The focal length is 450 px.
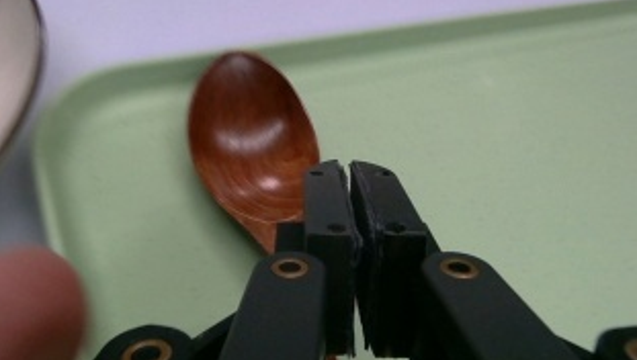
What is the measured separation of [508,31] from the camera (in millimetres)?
243

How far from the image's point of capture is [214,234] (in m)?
0.135

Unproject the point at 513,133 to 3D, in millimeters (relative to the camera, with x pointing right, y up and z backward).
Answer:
(85, 20, -198)

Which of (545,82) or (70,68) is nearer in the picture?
(70,68)

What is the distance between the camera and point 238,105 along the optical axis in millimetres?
150

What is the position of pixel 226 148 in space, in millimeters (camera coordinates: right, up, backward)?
(-30, 10, -143)

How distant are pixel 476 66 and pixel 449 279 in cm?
17.7

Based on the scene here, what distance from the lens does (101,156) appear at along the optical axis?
143 millimetres

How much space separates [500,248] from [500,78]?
0.323 ft

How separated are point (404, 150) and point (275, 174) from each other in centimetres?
5.9

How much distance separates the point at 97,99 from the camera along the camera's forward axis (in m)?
0.151

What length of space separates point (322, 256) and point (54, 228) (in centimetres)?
8.0

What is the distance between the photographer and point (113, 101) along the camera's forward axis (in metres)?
0.155

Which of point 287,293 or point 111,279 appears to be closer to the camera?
point 287,293

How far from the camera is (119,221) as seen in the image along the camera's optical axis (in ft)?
0.430

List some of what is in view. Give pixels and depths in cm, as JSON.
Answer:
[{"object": "wooden spoon", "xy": [250, 142], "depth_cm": 14.8}]

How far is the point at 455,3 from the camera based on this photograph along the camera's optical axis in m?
0.262
